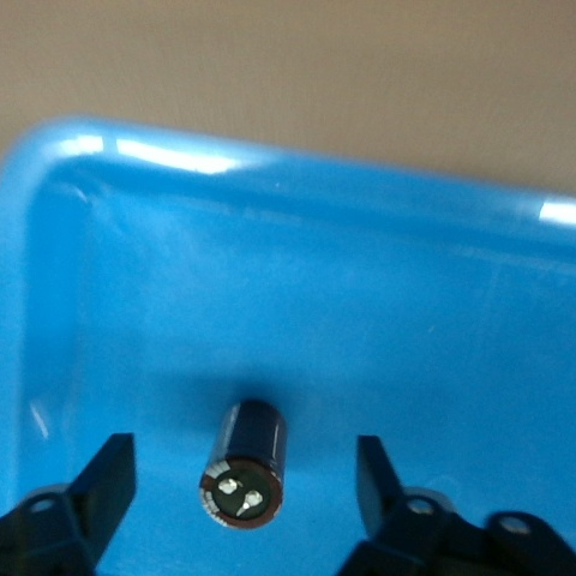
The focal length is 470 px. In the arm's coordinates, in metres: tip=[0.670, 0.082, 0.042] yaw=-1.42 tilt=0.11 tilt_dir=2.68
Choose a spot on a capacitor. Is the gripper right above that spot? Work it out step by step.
Capacitor: pixel (241, 480)
Where the gripper would land: (244, 469)
Gap right in the image ≈ 0.000 m
Gap up in the image ≈ -0.002 m
Image right, in the arm's axes = (cos(yaw), sin(yaw)) = (cos(-1.42), sin(-1.42)) = (0.150, -0.989)
Image up, in the arm's axes = (-sin(yaw), cos(yaw)) = (0.989, 0.150)
Move = gap right · image right + gap up · image up = 0.000 · (0.150, -0.989) + (-0.002) · (0.989, 0.150) = (-0.002, 0.000) m
Target = tip + move = (0.670, 0.082) + (-0.002, 0.000) = (0.668, 0.082) m
Distance to move = √((-0.002)² + 0.000²) = 0.002 m
Lined up (within 0.02 m)? 0.002 < 0.02, so yes
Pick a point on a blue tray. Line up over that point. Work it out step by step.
Blue tray: pixel (178, 276)
Where the gripper would land: (244, 469)
Gap right in the image ≈ -0.031 m
Gap up in the image ≈ 0.063 m
Image right, in the arm's axes = (cos(yaw), sin(yaw)) = (cos(-1.42), sin(-1.42)) = (0.150, -0.989)
Image up, in the arm's axes = (-sin(yaw), cos(yaw)) = (0.989, 0.150)
Move = gap right · image right + gap up · image up = -0.031 · (0.150, -0.989) + 0.063 · (0.989, 0.150) = (0.058, 0.040) m
Target = tip + move = (0.670, 0.082) + (0.058, 0.040) = (0.728, 0.122) m
Distance to move = √(0.058² + 0.040²) = 0.070 m
Lined up to begin with (within 0.02 m)? 0.070 ≥ 0.02, so no
